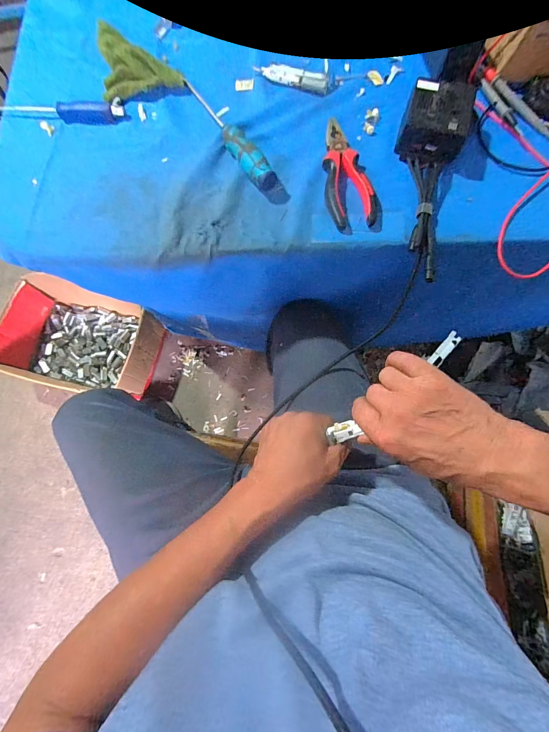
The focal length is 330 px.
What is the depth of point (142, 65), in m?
0.438
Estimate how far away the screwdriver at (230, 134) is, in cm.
42.4
